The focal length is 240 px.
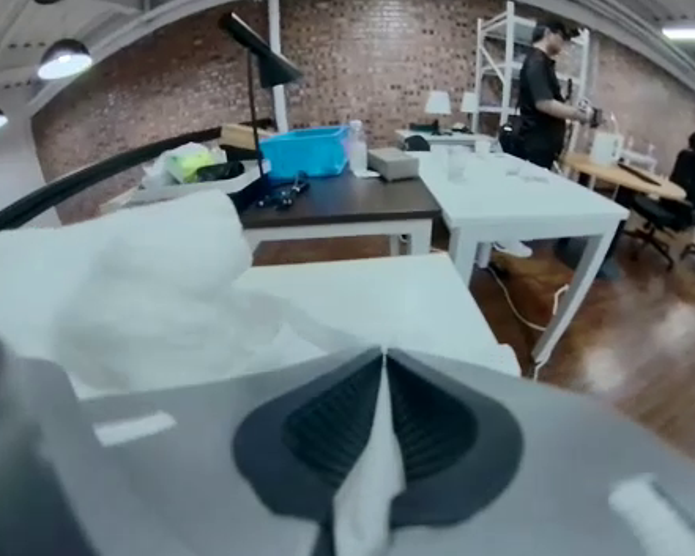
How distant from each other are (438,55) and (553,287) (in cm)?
242.4

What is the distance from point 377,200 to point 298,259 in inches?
50.98

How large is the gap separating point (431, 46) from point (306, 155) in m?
2.244

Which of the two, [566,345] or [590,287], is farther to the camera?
[590,287]

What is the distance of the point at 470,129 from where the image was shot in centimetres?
174.8

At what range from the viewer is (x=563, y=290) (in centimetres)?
114.5

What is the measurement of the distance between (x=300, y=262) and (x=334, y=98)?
69.14 inches

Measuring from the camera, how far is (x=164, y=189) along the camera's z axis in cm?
54.2

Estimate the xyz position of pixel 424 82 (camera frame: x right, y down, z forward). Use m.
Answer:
(0.747, -1.993, 1.838)

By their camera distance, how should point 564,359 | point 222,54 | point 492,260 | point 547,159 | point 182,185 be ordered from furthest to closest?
point 222,54
point 492,260
point 547,159
point 564,359
point 182,185

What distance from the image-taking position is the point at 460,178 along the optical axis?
65.4 centimetres

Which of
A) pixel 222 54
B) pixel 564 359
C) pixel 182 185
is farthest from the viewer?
pixel 222 54

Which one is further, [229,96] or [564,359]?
[229,96]

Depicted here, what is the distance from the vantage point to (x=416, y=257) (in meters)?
0.364

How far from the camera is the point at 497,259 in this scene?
4.846 ft

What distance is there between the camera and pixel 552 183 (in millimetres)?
595

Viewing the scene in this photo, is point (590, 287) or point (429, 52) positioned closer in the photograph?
point (590, 287)

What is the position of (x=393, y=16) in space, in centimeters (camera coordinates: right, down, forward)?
(35.1, -253.4, 144.4)

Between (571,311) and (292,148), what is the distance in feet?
3.851

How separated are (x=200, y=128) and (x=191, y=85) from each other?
52.5cm

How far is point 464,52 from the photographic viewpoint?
1.567 m

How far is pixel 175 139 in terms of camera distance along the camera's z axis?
3.520 ft

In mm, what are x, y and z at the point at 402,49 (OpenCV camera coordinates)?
(480, -2255, 1654)
